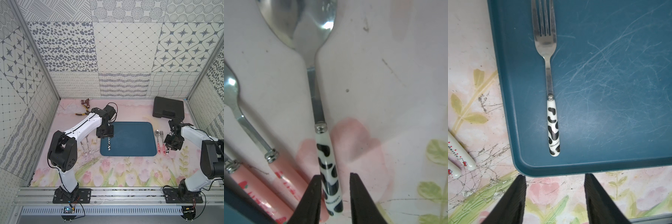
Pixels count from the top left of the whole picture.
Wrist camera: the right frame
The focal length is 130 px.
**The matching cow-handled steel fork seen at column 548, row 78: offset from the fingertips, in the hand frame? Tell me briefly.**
Should be 8 mm to the left, 53 mm up and 85 mm forward.

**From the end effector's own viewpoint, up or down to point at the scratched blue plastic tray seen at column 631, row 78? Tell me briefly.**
Move the hand up.

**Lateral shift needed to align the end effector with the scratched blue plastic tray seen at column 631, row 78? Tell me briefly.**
97 mm to the right, roughly.

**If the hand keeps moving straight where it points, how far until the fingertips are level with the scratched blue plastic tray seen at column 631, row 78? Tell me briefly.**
100 mm forward.

